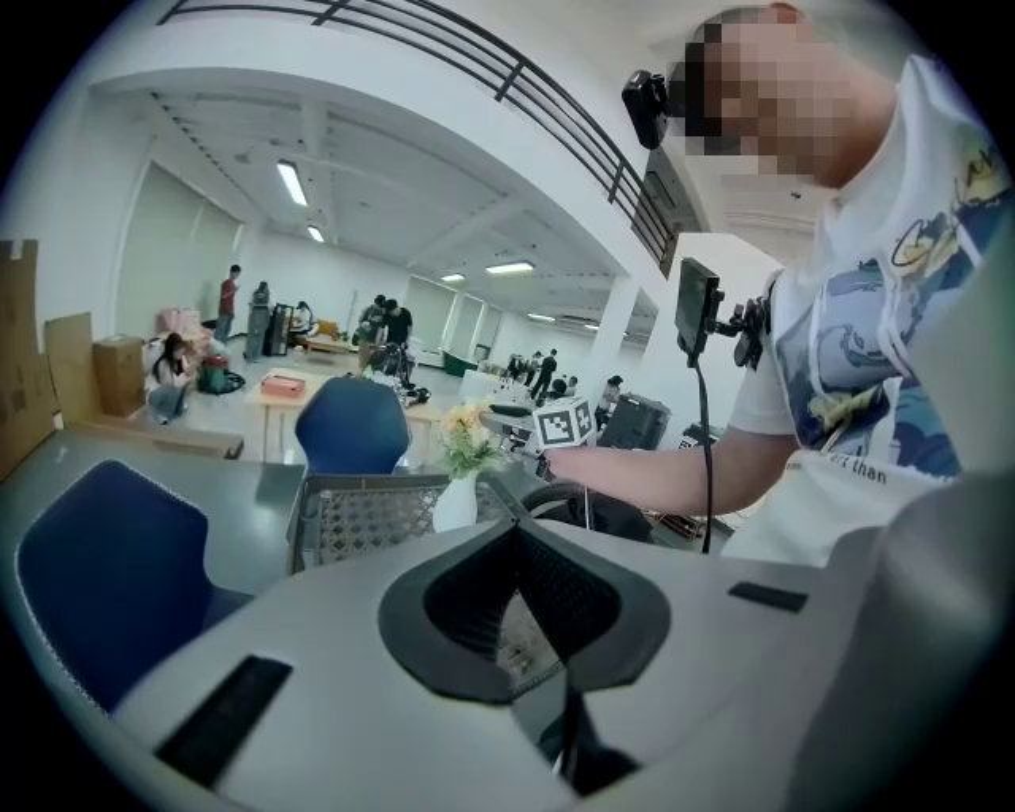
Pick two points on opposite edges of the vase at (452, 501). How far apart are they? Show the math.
Real size: about 9.0 cm
Edges: (436, 501), (476, 501)
Size in pixels = 476 - 436 = 40 px
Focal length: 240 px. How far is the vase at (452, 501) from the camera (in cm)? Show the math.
Depth = focal length * real size / size in pixels = 240 * 9.0 / 40 = 54.0 cm
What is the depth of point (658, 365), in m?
2.99
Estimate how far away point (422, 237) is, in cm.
362.3
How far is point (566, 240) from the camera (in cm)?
261.3
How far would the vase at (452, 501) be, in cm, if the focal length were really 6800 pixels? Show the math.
Depth = focal length * real size / size in pixels = 6800 * 9.0 / 40 = 1530.0 cm
